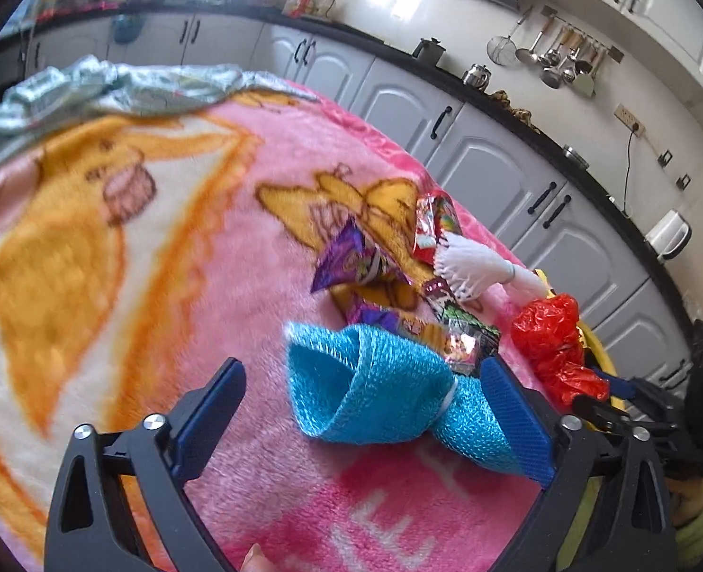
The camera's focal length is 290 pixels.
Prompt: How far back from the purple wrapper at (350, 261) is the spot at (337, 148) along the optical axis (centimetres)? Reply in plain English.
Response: Relative to the camera, the spot at (337, 148) is deeper than the purple wrapper at (350, 261) by 17.4 cm.

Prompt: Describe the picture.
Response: A wrist-camera view of a kitchen shows a pink patterned blanket with a blue cloth item, a white one and some shiny wrappers on it, with grey-white cabinets and a dark counter behind.

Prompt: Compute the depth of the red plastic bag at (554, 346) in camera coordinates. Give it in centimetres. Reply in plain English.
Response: From the look of it, the red plastic bag at (554, 346) is 19.8 cm from the camera.

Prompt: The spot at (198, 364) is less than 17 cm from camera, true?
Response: Yes.

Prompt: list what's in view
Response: Pink patterned blanket, blue cloth item, white cloth item, colourful wrappers, red plastic bag, something yellow, light blue fabric, cabinets, hanging utensils and a white kettle.

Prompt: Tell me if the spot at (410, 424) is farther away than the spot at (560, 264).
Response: No.

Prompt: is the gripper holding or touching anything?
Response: The jaws are open and not gripping anything, though the right one overlaps the blue cloth in view, so I can't tell if it's touching it.

